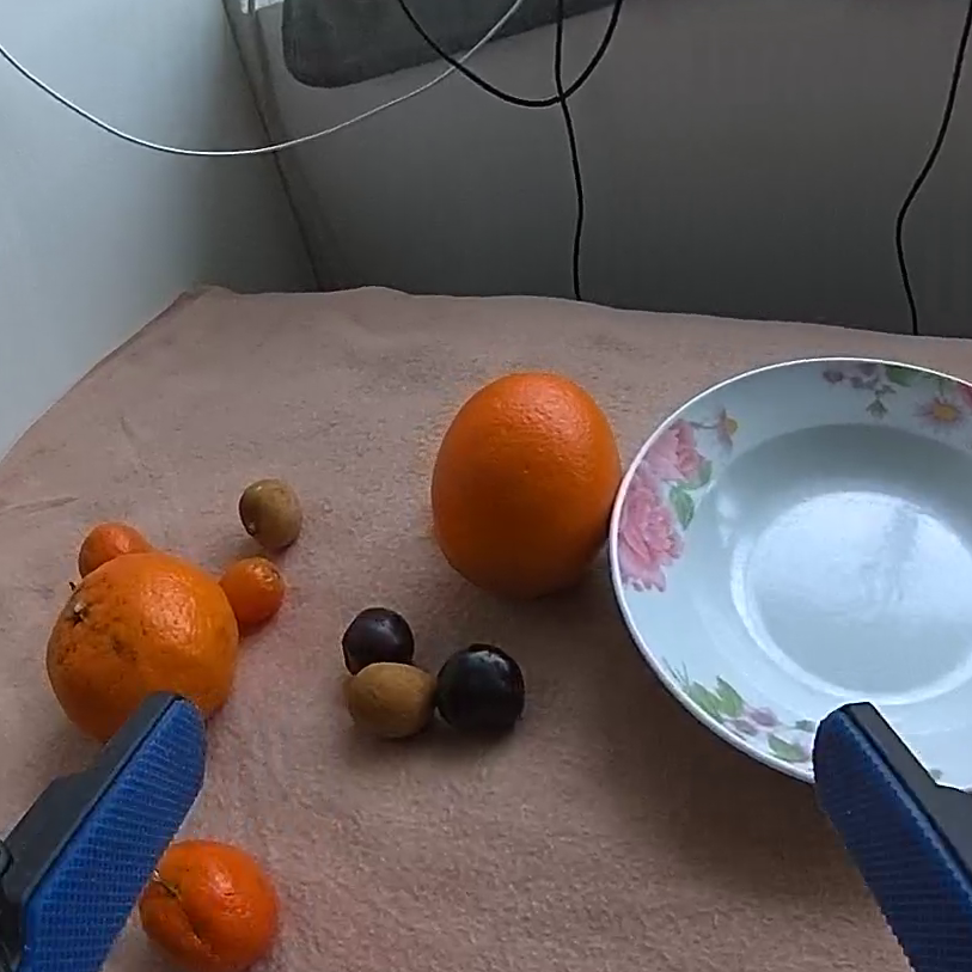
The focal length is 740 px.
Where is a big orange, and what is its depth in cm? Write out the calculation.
Location: (530, 454)
Edges: (497, 594), (550, 373)
Span in the image = sqrt((550 - 497)^2 + (594 - 373)^2) = 227 px
Real span: about 7.5 cm
Depth = focal length * real span / span in the image = 740 * 7.5 / 227 = 24.4 cm
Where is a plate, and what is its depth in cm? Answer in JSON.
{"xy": [829, 535], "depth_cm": 24.7}
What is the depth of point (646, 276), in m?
0.510
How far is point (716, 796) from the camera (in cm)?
19.2
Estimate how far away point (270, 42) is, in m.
0.488
